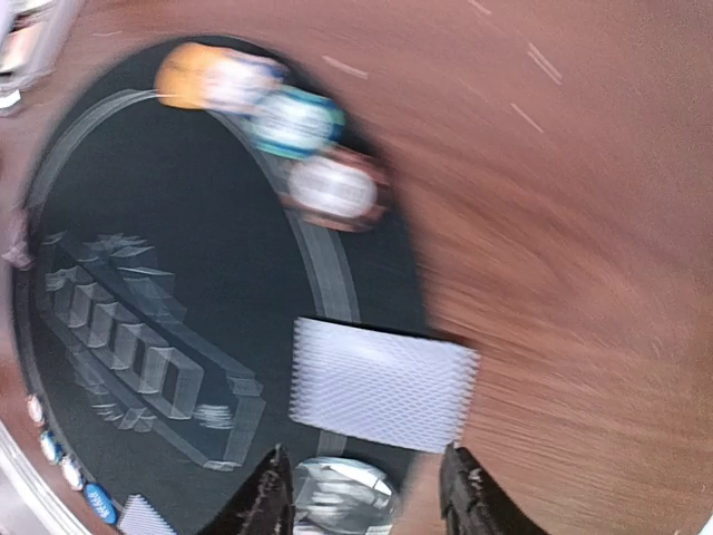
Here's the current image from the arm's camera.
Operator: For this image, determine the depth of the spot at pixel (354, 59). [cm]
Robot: 20.2
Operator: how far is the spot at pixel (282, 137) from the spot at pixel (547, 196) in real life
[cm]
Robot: 14.8
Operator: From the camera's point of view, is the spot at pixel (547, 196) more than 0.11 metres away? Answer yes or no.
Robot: Yes
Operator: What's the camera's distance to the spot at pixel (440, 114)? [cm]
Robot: 18.9
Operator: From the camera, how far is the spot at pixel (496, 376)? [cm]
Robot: 18.1
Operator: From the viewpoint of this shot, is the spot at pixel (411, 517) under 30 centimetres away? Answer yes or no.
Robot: Yes
